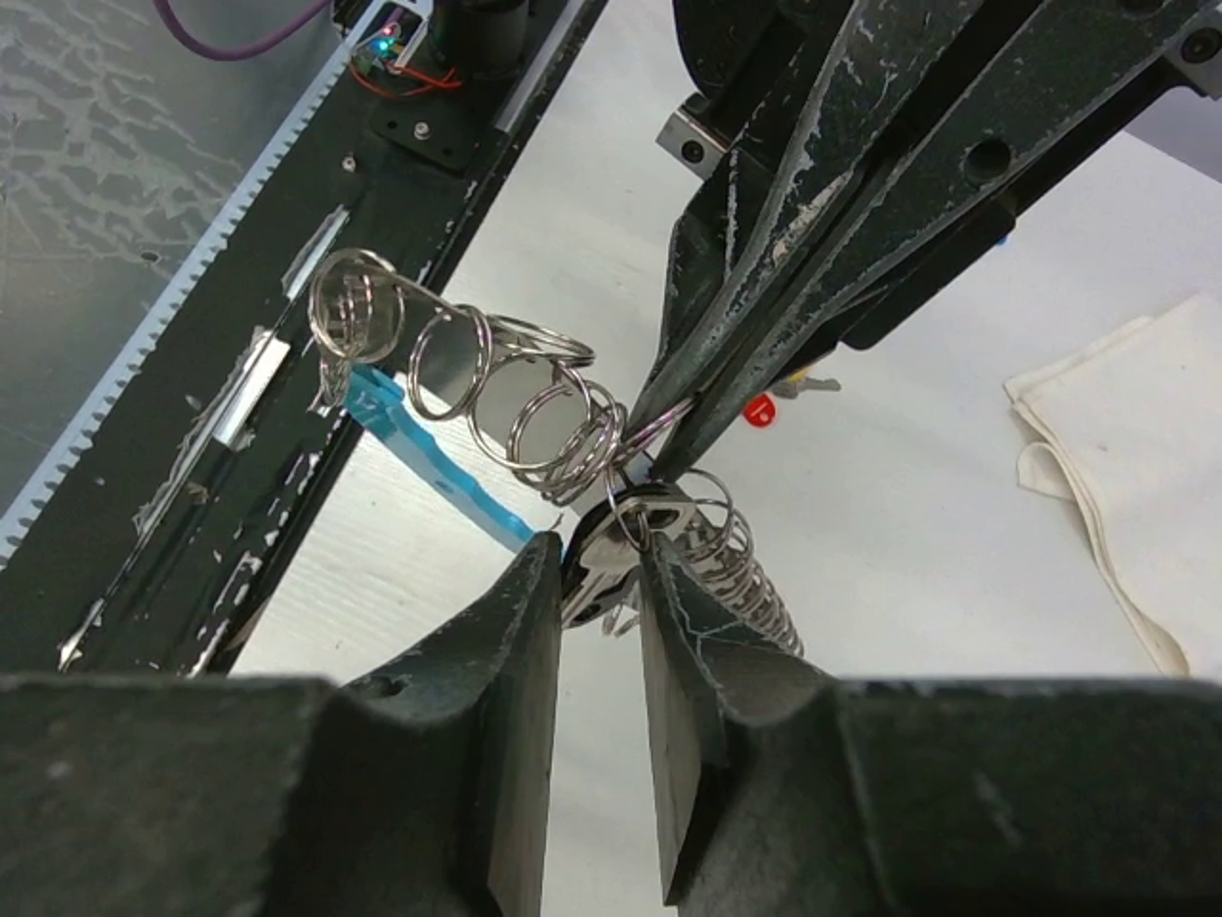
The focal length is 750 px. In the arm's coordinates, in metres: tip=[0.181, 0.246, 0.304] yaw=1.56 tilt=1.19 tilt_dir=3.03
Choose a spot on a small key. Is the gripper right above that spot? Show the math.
Small key: pixel (600, 558)
Spot straight below the gripper: (601, 545)
Error right in the picture ~ 0.000 m
Error up in the picture ~ -0.002 m
Picture right, in the arm's axes = (cos(yaw), sin(yaw)) = (cos(1.56), sin(1.56)) = (0.011, 1.000)
Picture up, in the arm's axes = (-sin(yaw), cos(yaw)) = (-1.000, 0.011)
Move = error right * picture right + error up * picture up = 0.000 * (0.011, 1.000) + (-0.002) * (-1.000, 0.011) = (0.002, 0.000) m
New position = tip + move = (0.181, 0.246) + (0.002, 0.000) = (0.183, 0.246) m
Distance to move = sqrt(0.002**2 + 0.000**2) = 0.002 m
Lined up (within 0.02 m)? 0.002 < 0.02, so yes
